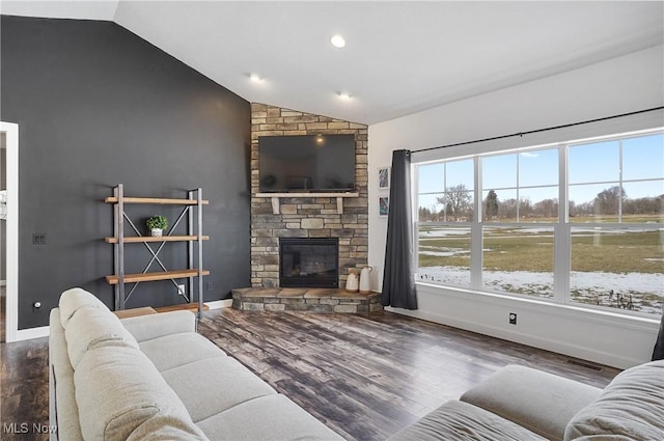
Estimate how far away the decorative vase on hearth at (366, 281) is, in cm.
506.2
